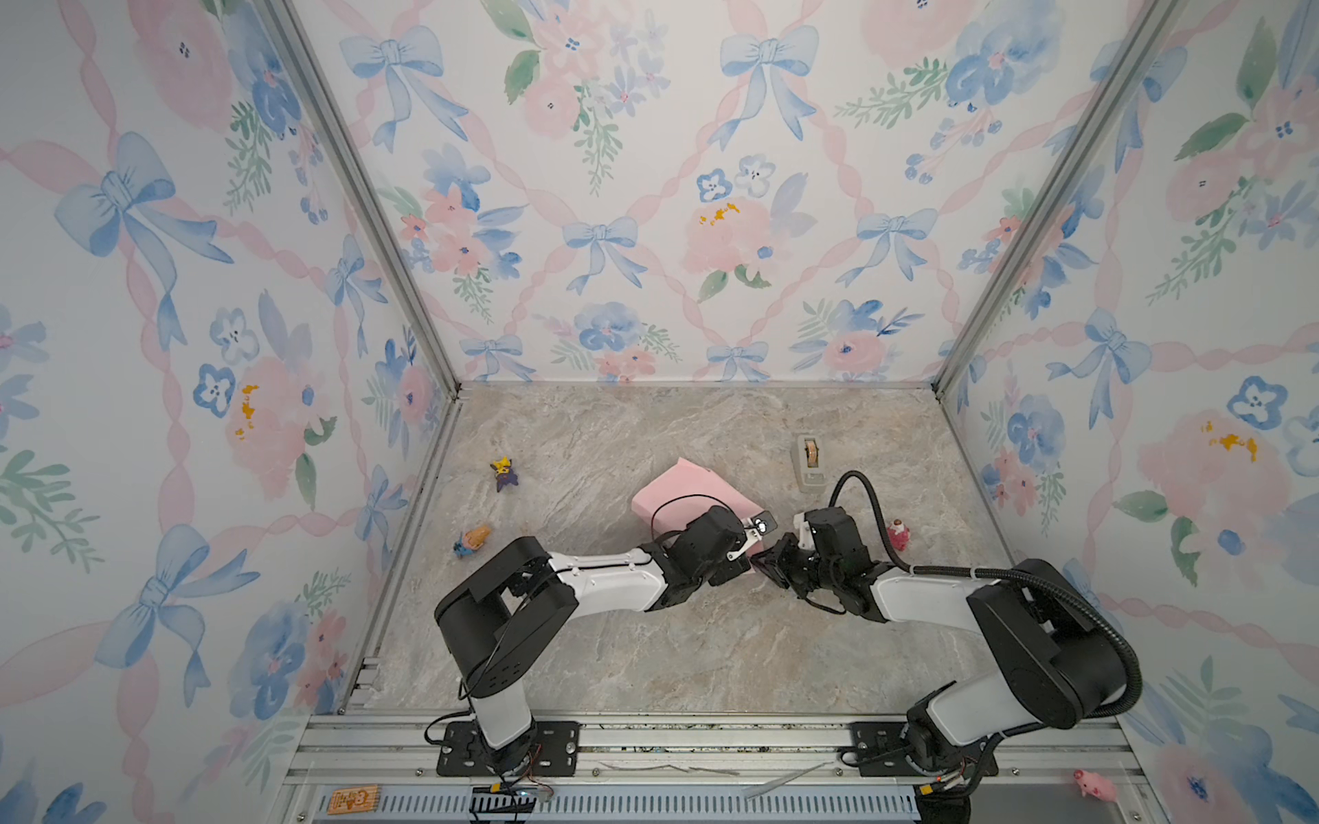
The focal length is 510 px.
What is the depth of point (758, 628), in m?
0.875
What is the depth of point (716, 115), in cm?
84.7
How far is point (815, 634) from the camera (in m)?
0.873
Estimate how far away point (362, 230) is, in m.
0.932
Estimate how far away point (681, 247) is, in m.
1.021
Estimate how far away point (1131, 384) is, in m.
0.771
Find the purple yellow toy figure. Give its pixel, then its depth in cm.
(504, 474), 104.4 cm
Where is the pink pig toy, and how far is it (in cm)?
(1087, 782), 71.3 cm
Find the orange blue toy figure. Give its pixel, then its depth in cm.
(472, 540), 94.5 cm
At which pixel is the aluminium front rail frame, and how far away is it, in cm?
(1074, 768), 73.3 cm
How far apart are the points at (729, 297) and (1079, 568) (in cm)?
80.1
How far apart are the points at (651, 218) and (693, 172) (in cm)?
11.3
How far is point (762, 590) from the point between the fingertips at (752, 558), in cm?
5.8
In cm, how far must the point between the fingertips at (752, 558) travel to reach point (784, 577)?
10.1
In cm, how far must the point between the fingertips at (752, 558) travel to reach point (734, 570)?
13.4
